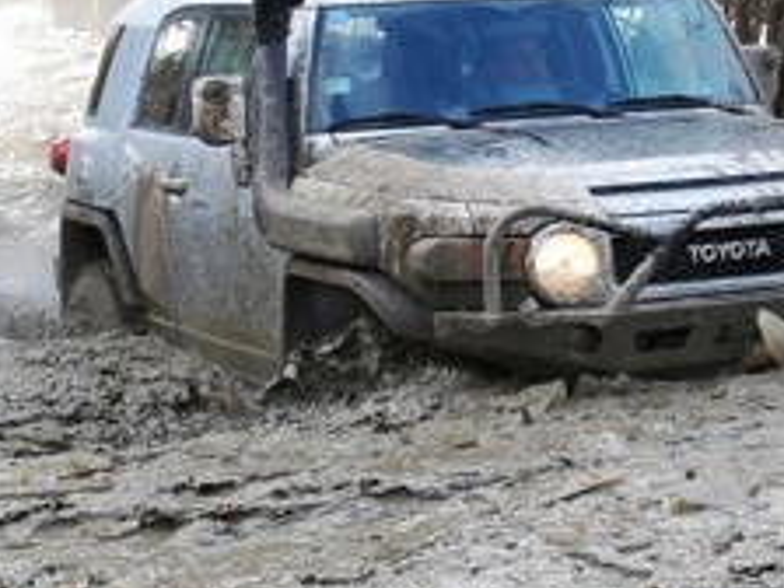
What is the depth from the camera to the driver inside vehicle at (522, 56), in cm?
923.4
